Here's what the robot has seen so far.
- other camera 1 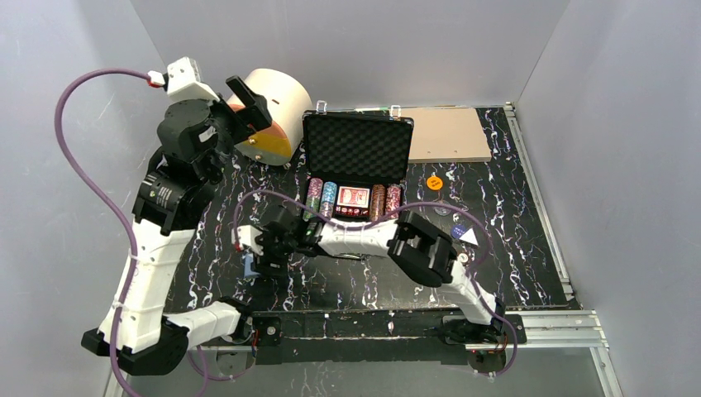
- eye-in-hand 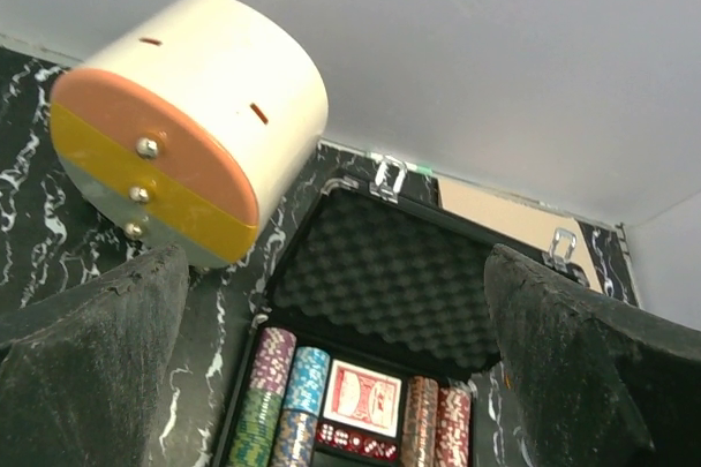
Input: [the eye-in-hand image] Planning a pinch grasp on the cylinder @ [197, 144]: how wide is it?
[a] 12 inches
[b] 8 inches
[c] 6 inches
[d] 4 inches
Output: b
